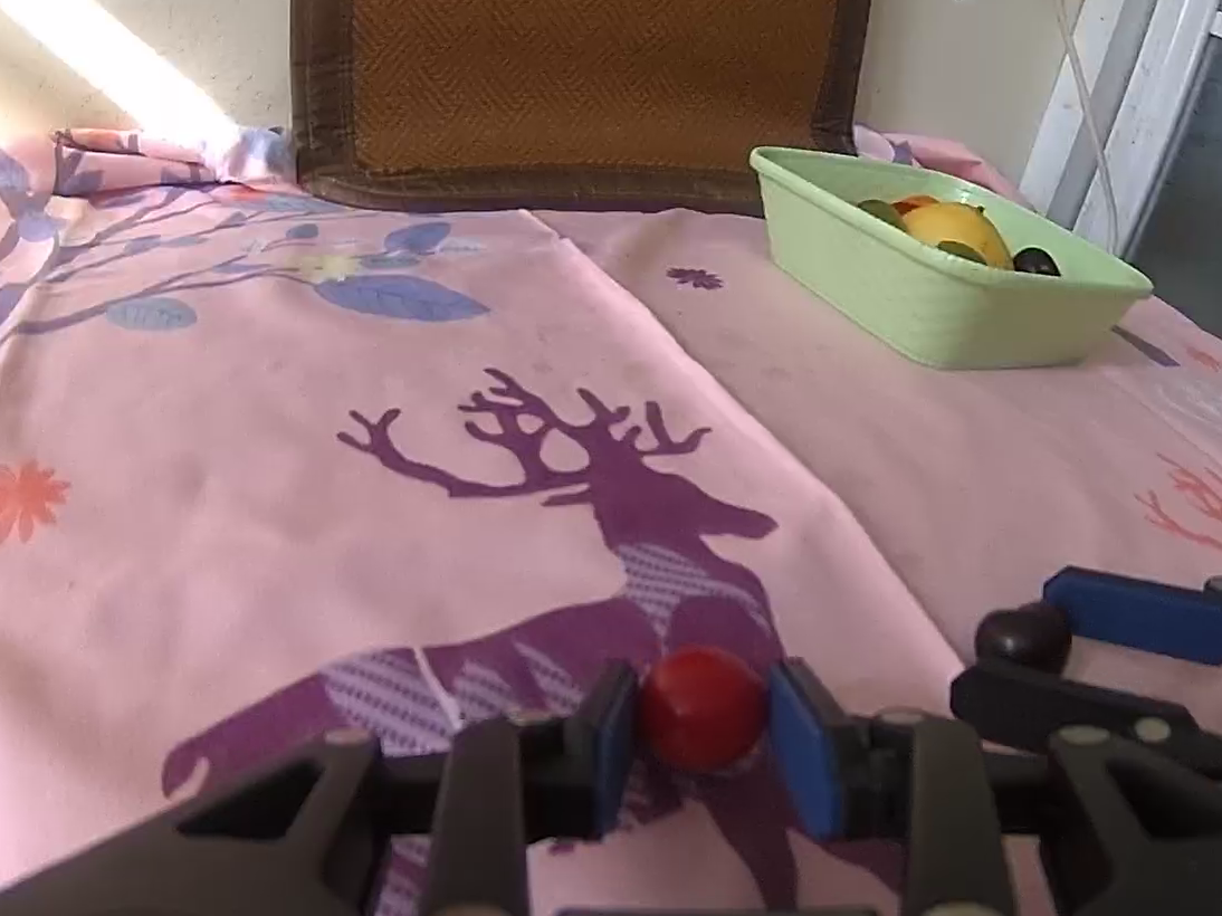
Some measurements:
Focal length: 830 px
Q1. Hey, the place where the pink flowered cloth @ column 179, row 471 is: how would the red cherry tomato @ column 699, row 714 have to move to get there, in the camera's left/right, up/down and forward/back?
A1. left by 141 mm, then up by 43 mm, then forward by 51 mm

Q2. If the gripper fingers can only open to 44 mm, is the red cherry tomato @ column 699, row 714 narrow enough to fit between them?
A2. yep

